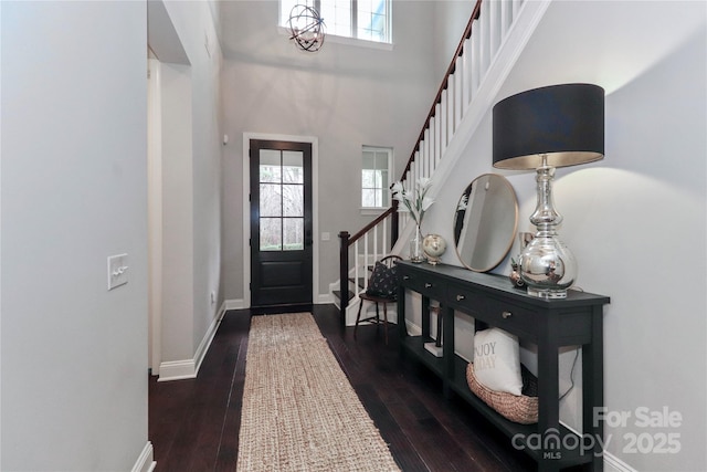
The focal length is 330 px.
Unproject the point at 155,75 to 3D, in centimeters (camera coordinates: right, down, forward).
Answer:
(-155, -126, 260)

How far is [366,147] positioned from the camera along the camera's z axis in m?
5.39

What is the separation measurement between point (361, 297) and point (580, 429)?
86.3 inches

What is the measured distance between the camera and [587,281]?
1727 mm

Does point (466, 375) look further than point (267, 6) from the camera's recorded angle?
No

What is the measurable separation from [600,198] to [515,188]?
0.65 metres

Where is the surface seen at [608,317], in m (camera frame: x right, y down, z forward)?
(1.24, 0.40, 1.61)

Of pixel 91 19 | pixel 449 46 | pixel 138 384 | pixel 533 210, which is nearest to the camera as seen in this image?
pixel 91 19

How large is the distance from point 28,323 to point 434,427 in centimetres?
201

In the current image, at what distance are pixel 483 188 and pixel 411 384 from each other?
1610 millimetres

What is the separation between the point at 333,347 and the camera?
332 cm

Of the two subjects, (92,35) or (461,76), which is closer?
(92,35)

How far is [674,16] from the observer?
1.34 m

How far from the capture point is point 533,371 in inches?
83.1

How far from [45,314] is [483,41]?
3064 millimetres

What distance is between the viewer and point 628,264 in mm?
1516

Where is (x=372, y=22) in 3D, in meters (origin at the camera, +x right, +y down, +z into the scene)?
(0.32, -3.49, 5.45)

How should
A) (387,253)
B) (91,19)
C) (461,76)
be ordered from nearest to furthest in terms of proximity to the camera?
(91,19) < (461,76) < (387,253)

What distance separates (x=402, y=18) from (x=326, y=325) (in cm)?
501

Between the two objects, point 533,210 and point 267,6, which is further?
point 267,6

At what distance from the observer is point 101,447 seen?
1242 millimetres

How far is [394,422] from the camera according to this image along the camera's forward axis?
207cm

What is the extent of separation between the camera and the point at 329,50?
201 inches
